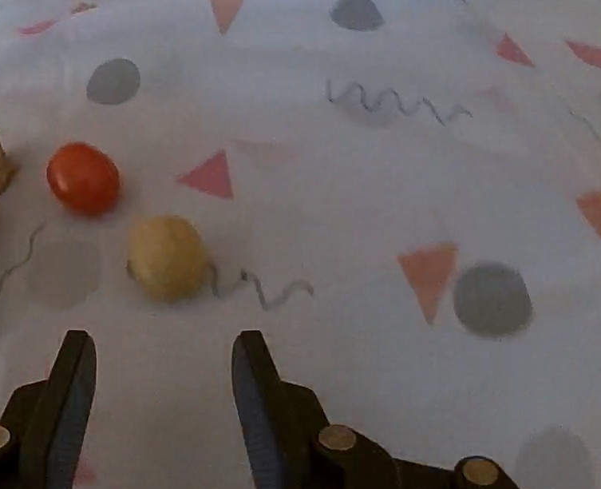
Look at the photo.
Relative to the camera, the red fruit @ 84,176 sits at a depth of 168 millimetres.
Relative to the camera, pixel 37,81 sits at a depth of 231 millimetres.
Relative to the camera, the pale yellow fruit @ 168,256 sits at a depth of 151 millimetres.
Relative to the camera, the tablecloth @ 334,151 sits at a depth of 201 millimetres.
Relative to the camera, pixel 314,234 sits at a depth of 177 millimetres.
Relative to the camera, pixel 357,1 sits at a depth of 251 millimetres.
